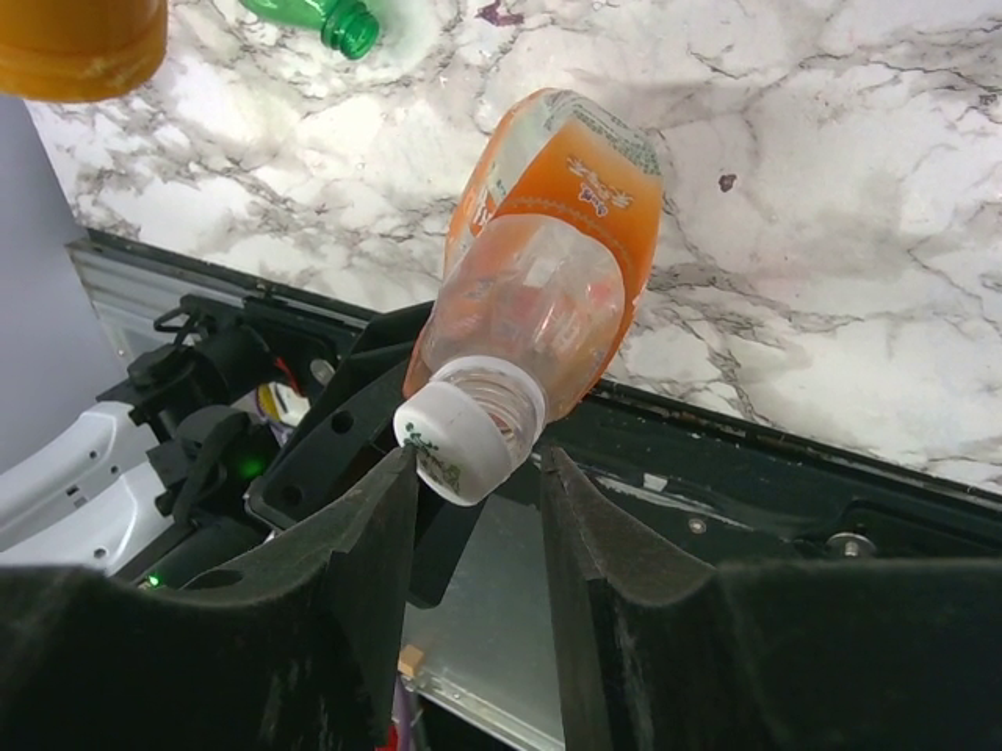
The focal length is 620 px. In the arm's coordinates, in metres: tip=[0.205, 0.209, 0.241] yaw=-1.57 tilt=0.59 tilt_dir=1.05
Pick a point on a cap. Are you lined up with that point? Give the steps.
Cap: at (464, 460)
Going straight down, the gripper lands at: (481, 460)
Gap right in the image ≈ 0.000 m
Gap up in the image ≈ 0.005 m
Image right, in the arm's axes = (cos(yaw), sin(yaw)) = (cos(-1.57), sin(-1.57)) = (0.001, -1.000)
Image up, in the arm's axes = (-sin(yaw), cos(yaw)) = (1.000, 0.001)
Move = gap right × image right + gap up × image up = 0.000 × (0.001, -1.000) + 0.005 × (1.000, 0.001) = (0.005, 0.000) m
Goal = tip + move = (0.205, 0.209) + (0.005, 0.000) = (0.210, 0.209) m
Length of the move = √(0.005² + 0.000²) = 0.005 m
Lined up (within 0.02 m)? 0.005 < 0.02, so yes
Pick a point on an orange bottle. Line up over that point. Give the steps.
Orange bottle: at (551, 241)
Going straight down, the gripper lands at: (481, 460)
Gap right in the image ≈ -0.007 m, after correcting for the viewing angle (in raw pixels, the point is right of the landing spot)
Gap up in the image ≈ 0.037 m
Image right, in the arm's axes = (cos(yaw), sin(yaw)) = (cos(-1.57), sin(-1.57)) = (0.001, -1.000)
Image up, in the arm's axes = (-sin(yaw), cos(yaw)) = (1.000, 0.001)
Move = gap right × image right + gap up × image up = -0.007 × (0.001, -1.000) + 0.037 × (1.000, 0.001) = (0.037, 0.007) m
Goal = tip + move = (0.205, 0.209) + (0.037, 0.007) = (0.242, 0.216) m
Length of the move = √(0.037² + 0.007²) = 0.038 m
Already lined up (within 0.02 m)? 0.038 ≥ 0.02, so no
